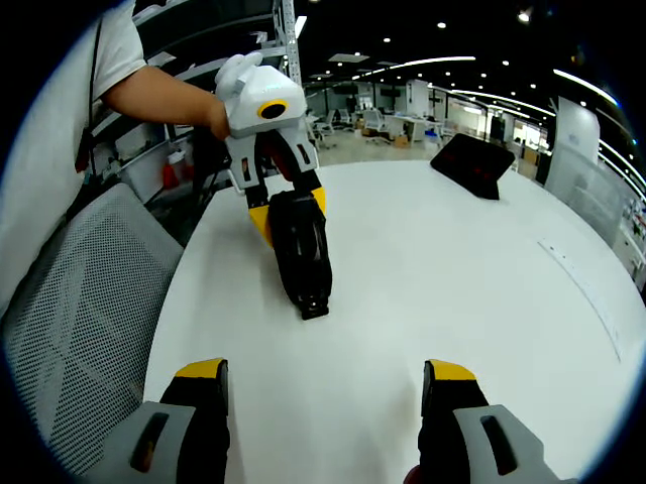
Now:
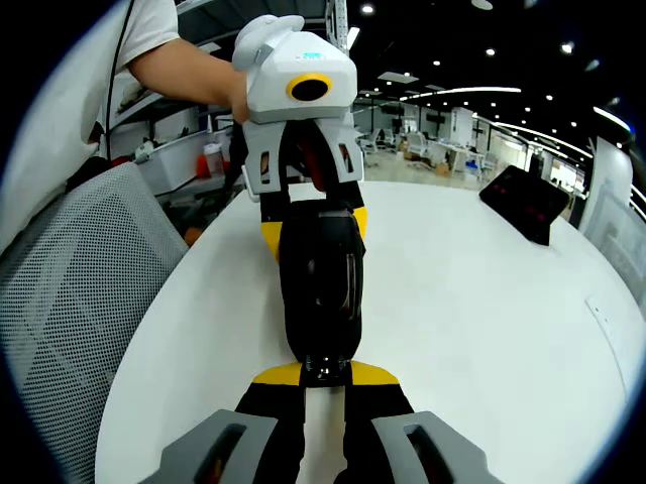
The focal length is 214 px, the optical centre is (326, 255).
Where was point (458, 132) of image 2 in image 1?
[415, 103]
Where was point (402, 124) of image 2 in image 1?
[357, 102]
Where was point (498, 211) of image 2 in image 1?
[448, 175]
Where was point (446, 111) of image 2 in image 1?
[400, 84]
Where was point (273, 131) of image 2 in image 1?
[248, 142]
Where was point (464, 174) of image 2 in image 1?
[424, 143]
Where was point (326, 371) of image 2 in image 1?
[313, 304]
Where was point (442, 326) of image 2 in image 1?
[397, 268]
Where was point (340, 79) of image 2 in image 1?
[293, 101]
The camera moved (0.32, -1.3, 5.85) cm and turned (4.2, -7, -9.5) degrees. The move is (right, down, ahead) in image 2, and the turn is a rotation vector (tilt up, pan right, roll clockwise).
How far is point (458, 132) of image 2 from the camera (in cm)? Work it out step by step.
In image 1: (415, 103)
Lens distortion: too large to triangulate
Depth by eye ≈ 390.1 cm
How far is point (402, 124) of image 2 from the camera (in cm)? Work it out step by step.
In image 1: (357, 102)
Lens distortion: too large to triangulate
Depth by eye ≈ 449.0 cm
